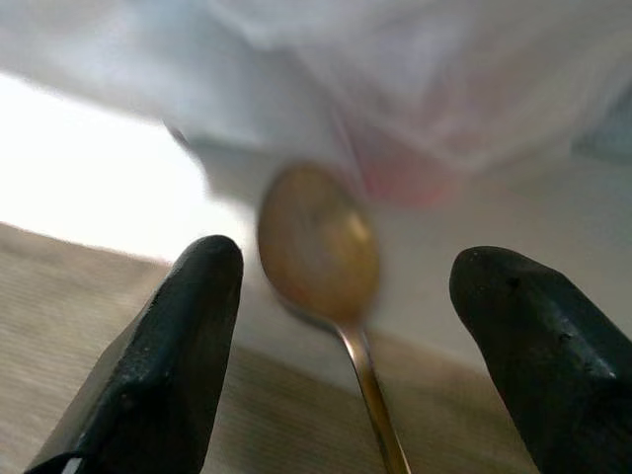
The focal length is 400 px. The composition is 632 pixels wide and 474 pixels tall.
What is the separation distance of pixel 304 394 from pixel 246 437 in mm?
19

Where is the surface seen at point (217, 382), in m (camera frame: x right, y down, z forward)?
(-0.019, 0.029, 0.078)

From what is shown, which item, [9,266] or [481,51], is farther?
[9,266]

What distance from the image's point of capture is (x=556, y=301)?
0.068m

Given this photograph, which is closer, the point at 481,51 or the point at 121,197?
the point at 481,51

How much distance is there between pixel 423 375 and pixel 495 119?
7.4cm

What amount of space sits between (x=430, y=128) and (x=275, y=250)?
0.216 feet

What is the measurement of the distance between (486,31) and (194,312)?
0.245ft

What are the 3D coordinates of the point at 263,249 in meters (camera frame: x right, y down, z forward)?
(-0.018, 0.006, 0.142)

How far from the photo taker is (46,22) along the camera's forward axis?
0.288 feet

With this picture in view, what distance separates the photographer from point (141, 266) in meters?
0.136

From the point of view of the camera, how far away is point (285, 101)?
4.05 inches

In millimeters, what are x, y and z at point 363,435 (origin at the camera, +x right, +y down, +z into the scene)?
(13, 55, 106)

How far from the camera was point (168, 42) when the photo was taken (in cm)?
9.1

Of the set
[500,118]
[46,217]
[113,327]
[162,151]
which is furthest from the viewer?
[162,151]

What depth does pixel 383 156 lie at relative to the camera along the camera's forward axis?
0.119 m

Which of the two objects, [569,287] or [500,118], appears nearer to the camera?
[569,287]

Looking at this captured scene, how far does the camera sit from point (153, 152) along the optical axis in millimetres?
174

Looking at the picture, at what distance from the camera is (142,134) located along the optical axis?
0.594 ft

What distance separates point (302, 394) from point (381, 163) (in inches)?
2.84

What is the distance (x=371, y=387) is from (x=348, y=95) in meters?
0.080

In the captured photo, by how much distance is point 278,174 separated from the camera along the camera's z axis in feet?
0.530

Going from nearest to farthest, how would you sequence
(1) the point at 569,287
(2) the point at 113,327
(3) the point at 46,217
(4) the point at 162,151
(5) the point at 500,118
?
(1) the point at 569,287 < (5) the point at 500,118 < (2) the point at 113,327 < (3) the point at 46,217 < (4) the point at 162,151
